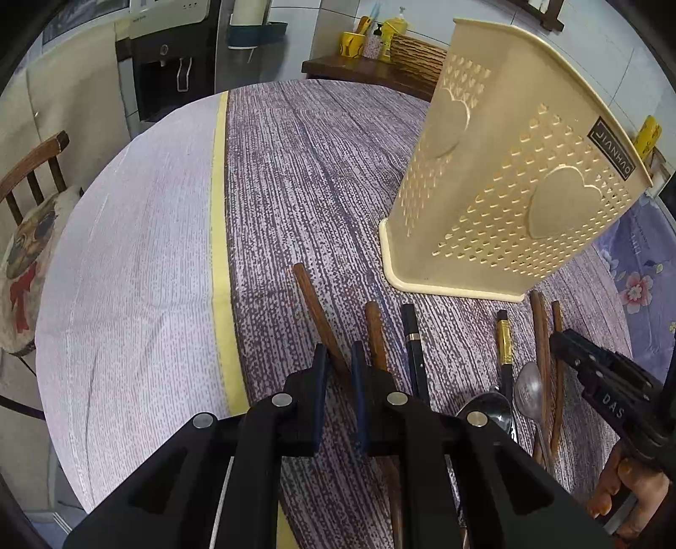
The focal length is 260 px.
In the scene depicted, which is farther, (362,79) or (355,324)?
(362,79)

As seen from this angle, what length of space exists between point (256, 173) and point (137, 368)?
17.2 centimetres

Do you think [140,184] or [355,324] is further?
[140,184]

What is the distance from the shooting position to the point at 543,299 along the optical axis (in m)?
0.190

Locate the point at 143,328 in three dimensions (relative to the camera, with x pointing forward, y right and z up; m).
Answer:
(0.115, -0.111, -0.025)

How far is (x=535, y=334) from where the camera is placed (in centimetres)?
16.8

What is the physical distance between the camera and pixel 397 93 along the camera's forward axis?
1.396 feet

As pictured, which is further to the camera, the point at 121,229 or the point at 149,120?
the point at 149,120

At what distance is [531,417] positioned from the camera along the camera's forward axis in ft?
0.415

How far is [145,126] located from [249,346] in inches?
34.43

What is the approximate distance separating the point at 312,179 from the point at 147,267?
0.145m

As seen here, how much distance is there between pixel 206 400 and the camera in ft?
0.347

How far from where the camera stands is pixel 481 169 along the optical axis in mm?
83

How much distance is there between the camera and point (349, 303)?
0.151m

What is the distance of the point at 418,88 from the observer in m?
0.527

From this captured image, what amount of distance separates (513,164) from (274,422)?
123mm

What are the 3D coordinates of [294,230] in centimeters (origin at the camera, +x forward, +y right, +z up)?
(17.1, -3.0, 3.6)

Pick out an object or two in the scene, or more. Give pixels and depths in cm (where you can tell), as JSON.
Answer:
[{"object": "wooden chair", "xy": [30, 168]}, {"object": "cream perforated utensil holder", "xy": [507, 190], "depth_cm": 8.9}, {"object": "water dispenser", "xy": [168, 63]}]
